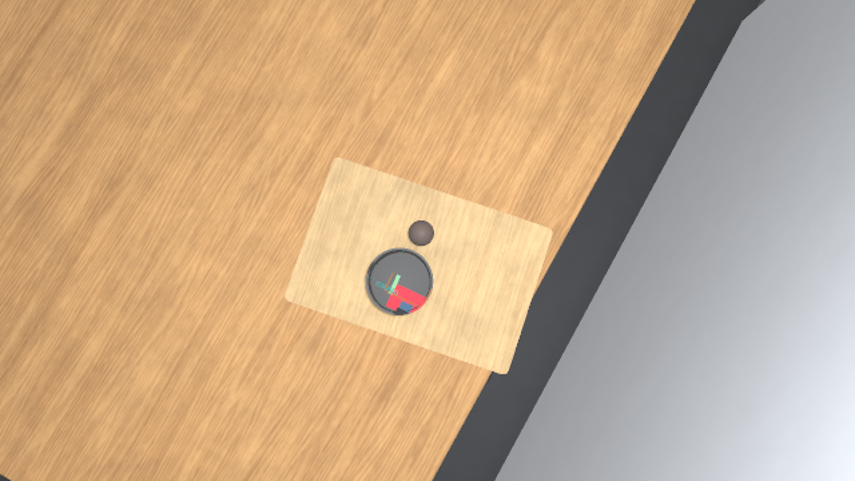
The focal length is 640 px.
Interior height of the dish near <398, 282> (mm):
41
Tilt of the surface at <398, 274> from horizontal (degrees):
0
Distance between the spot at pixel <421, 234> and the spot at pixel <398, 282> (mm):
94
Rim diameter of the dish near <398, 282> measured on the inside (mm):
101
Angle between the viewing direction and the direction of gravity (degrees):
6
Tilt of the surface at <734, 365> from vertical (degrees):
0
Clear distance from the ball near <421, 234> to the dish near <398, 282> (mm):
12
